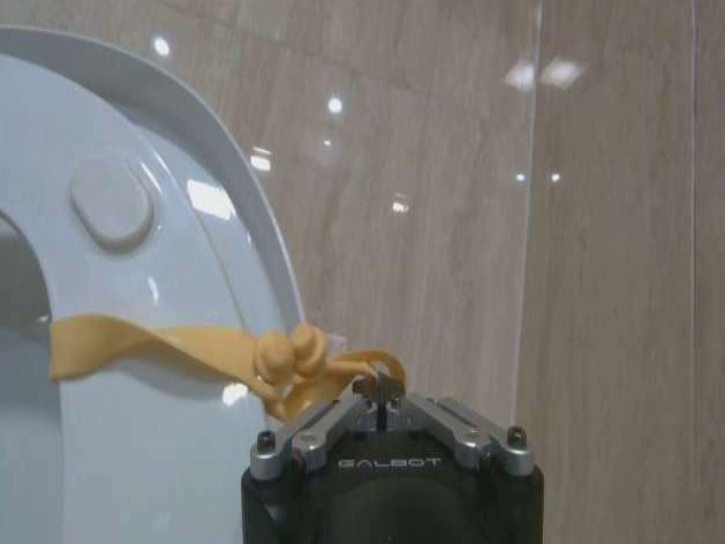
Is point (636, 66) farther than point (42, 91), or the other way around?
point (636, 66)

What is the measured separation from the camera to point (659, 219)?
1.250 ft

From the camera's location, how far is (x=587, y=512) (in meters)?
0.414

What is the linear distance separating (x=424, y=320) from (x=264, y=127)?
0.303 metres

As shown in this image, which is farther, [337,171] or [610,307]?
[337,171]

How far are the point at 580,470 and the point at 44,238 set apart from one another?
1.685ft

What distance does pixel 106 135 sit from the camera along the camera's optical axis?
184 mm

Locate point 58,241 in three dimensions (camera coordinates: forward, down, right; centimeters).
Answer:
(16.3, -1.0, -13.3)

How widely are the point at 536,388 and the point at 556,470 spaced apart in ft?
0.263

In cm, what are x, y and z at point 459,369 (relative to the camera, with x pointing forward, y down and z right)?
(50.3, 9.9, 13.2)

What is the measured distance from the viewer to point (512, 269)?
1.781 feet

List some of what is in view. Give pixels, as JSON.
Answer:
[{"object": "band", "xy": [164, 340]}]

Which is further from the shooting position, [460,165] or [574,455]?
[460,165]

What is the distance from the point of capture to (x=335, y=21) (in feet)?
1.901

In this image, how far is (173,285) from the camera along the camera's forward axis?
0.168 m

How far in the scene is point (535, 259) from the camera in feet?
1.801

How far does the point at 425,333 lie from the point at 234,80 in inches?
15.03

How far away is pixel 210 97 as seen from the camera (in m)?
0.528
